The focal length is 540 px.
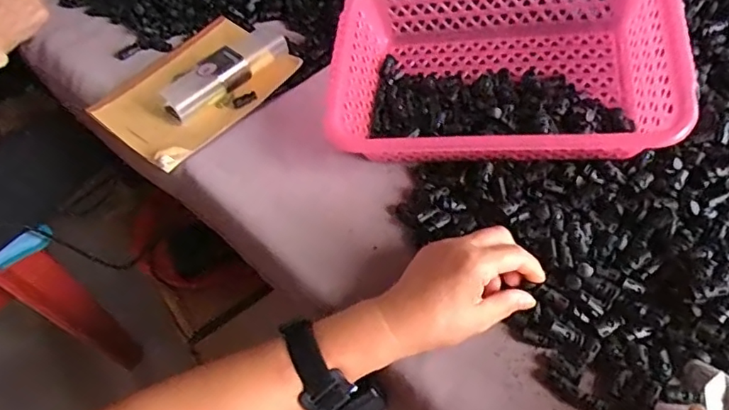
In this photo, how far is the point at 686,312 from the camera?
429mm

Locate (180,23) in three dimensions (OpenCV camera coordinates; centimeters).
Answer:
(-24.4, -24.0, 71.7)

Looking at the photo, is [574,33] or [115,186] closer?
[574,33]

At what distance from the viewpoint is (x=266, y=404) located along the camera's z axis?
1.290ft

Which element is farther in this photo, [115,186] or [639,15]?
[115,186]

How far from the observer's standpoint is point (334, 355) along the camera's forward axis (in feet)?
1.307

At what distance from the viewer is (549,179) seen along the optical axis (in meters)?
0.496

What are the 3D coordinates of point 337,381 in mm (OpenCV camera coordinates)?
(-20, 131, 403)

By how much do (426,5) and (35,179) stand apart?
56.7 centimetres

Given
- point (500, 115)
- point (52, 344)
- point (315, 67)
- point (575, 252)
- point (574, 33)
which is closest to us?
point (575, 252)

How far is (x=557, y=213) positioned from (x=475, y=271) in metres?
0.123

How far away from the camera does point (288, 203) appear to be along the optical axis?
53.1 centimetres

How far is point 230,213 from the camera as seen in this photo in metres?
0.516

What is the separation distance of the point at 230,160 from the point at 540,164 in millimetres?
308

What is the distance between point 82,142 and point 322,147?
1.317 feet

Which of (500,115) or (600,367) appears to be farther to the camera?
(500,115)

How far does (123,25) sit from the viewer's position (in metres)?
0.710

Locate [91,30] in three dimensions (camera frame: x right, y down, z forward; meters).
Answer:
(-0.375, -0.239, 0.744)

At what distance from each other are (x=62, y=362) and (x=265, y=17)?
24.74 inches

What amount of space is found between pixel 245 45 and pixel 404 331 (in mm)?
396

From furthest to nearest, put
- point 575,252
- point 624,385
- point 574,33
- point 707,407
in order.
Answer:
point 574,33
point 575,252
point 624,385
point 707,407

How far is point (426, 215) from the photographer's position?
1.627 feet

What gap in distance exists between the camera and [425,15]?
592 mm
